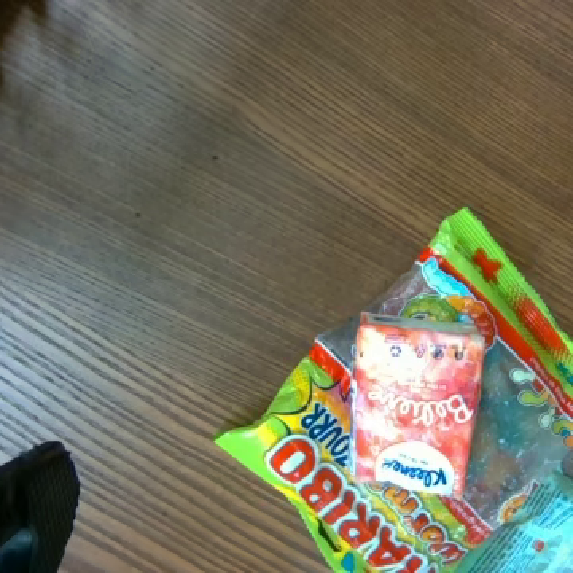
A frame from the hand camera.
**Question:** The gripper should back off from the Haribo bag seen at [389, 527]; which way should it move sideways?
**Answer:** left

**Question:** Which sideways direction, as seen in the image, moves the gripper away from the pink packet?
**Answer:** left

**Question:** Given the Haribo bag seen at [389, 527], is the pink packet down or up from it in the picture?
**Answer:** up

